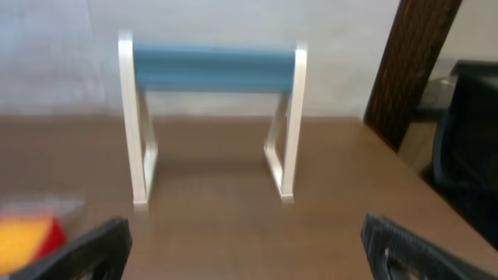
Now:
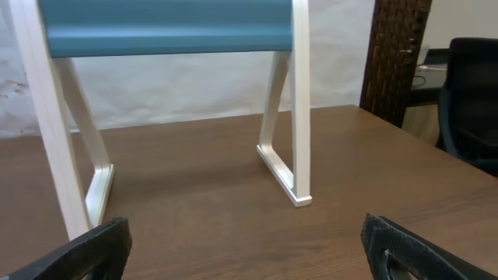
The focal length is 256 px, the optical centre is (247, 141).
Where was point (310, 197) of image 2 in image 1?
[291, 195]
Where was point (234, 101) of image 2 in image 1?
[254, 104]
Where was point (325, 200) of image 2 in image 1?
[305, 198]
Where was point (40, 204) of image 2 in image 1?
[112, 170]
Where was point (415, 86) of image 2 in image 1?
[424, 105]
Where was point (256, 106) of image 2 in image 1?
[271, 110]
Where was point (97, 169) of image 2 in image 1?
[148, 152]
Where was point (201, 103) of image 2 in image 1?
[227, 103]
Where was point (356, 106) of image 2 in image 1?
[360, 119]
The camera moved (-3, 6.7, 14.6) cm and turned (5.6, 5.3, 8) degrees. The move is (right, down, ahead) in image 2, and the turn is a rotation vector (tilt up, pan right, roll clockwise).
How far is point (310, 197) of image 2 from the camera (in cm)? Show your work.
In image 1: (291, 195)
Lens distortion: small
Corrected for the turn = (291, 195) rotated by (-5.6, -5.3, -8) degrees = (277, 216)
Parallax in x = 277 - 310 = -33 px
Pixels from centre = 277 - 247 = 30 px
Depth = (focal length × move right - pixels from centre × move ahead) / parallax = (256 × (-3) - 30 × 14.6) / (-33) = (-768 - 438) / (-33) = -1206 / (-33) = 36.5 cm
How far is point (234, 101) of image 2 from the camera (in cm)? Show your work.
In image 1: (254, 104)
Lens distortion: small
Corrected for the turn = (254, 104) rotated by (-5.6, -5.3, -8) degrees = (227, 130)
Parallax in y = 130 - 101 = 29 px
Pixels from centre = 130 - 141 = -11 px
Depth = (focal length × move down - pixels from centre × move ahead) / parallax = (256 × 6.7 - (-11) × 14.6) / 29 = (1715.2 - (-160.6)) / 29 = 1875.8 / 29 = 64.7 cm
